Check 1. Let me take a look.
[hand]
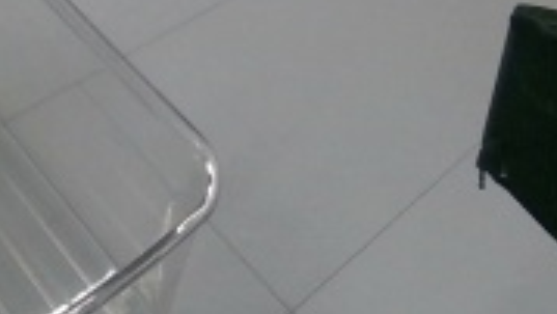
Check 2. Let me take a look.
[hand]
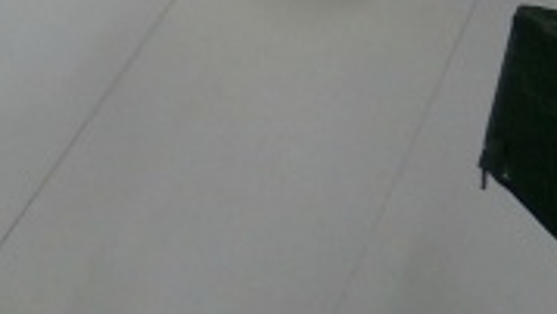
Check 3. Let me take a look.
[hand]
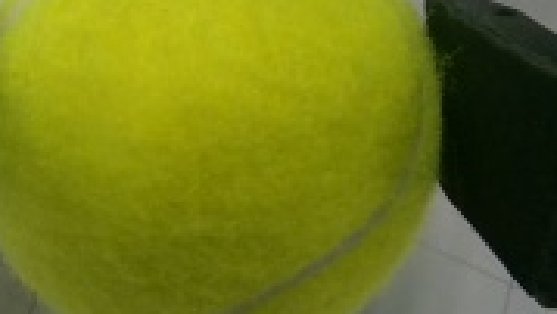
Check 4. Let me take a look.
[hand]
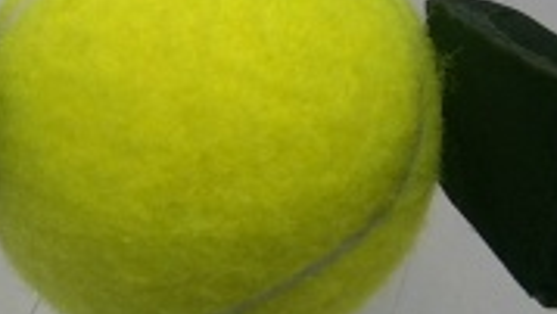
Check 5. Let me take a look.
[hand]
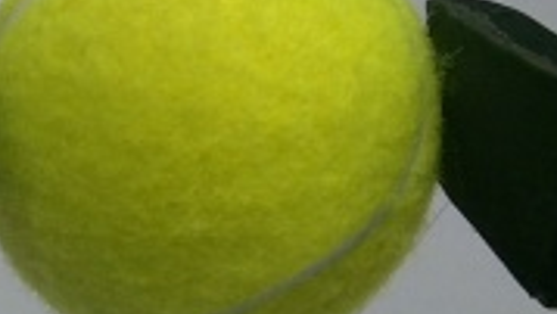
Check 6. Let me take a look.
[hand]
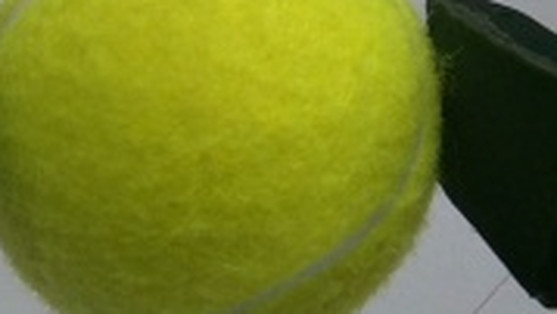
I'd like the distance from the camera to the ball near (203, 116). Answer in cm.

Approx. 6.6cm

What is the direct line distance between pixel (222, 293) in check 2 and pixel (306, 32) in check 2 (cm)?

Approx. 9.4cm

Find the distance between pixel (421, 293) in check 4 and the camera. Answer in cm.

Approx. 21.3cm

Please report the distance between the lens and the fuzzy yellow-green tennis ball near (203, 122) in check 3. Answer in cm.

Approx. 6.5cm

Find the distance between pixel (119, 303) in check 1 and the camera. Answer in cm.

Approx. 16.2cm

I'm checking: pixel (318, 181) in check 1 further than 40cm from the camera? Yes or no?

No

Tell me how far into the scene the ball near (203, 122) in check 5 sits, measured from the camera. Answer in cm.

Approx. 6.5cm

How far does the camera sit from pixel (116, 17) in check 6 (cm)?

Approx. 6.7cm

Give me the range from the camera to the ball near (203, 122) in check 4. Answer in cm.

Approx. 6.5cm

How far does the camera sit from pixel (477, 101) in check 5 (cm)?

Approx. 9.2cm

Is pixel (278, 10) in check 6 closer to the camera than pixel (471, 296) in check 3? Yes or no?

Yes

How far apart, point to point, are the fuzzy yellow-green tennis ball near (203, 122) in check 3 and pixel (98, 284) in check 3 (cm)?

Approx. 2.2cm

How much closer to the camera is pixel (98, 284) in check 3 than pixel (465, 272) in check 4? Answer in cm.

14.7cm

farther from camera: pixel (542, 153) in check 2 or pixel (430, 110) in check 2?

Pixel (430, 110) in check 2

